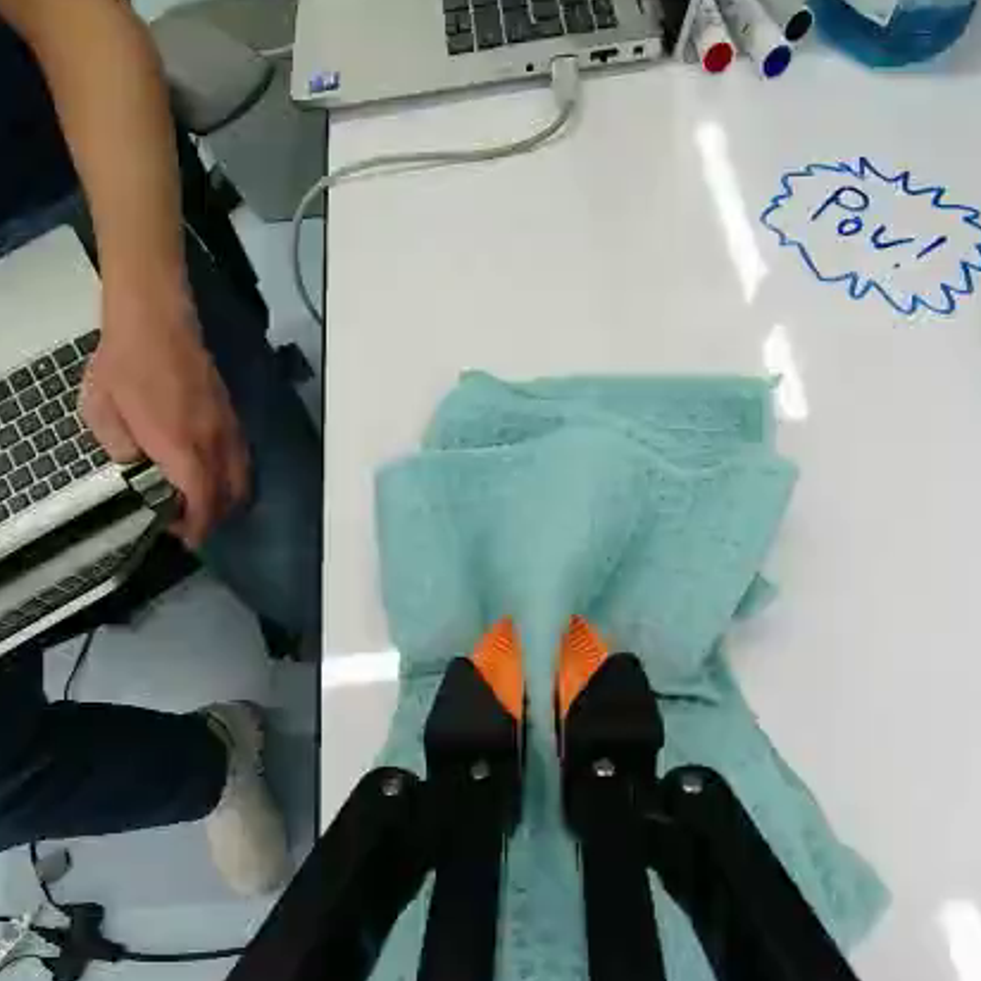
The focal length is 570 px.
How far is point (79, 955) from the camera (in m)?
0.847
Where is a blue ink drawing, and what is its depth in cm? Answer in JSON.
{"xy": [870, 232], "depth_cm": 27.6}
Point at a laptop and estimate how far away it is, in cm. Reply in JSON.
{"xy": [398, 20], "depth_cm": 35.4}
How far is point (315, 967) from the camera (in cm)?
9.1
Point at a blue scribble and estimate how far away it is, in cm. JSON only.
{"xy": [979, 244], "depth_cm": 26.7}
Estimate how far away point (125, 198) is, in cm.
34.9
